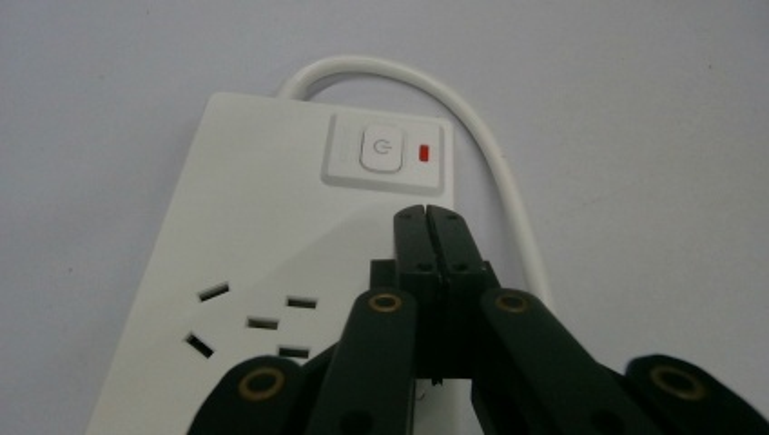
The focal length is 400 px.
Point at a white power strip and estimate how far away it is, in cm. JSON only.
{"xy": [303, 173], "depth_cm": 12.3}
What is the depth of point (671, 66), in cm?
20.0
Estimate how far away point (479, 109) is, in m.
0.174
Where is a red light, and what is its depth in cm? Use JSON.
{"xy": [423, 147], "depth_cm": 13.1}
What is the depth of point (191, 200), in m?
0.115
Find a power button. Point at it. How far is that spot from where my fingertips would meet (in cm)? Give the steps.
Where the fingertips would meet: pixel (418, 243), depth: about 11.4 cm
Power button: pixel (383, 136), depth: about 13.0 cm
Ahead = object depth - fingertip depth = 13.0 - 11.4 = 1.6 cm
Right of the fingertips: about -1.0 cm
Down from the fingertips: about -3.4 cm
Total distance = sqrt(ahead^2 + right^2 + down^2) = sqrt(1.6^2 + (-1.0)^2 + (-3.4)^2) = 3.9 cm
